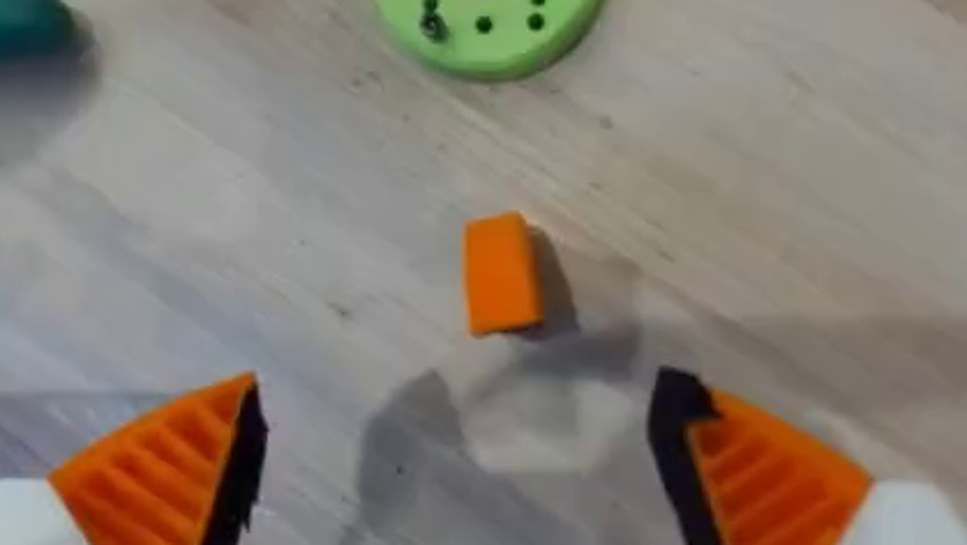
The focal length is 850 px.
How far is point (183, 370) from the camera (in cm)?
35.3
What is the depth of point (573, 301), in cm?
32.6
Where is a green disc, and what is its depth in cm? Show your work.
Position in the image: (488, 38)
Endpoints: (386, 20), (591, 20)
Span in pixels = 591 - 386 = 205 px
Real span ≈ 7.6 cm
Depth = focal length · real span / span in pixels = 850 · 7.6 / 205 = 31.5 cm
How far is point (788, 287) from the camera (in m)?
0.313
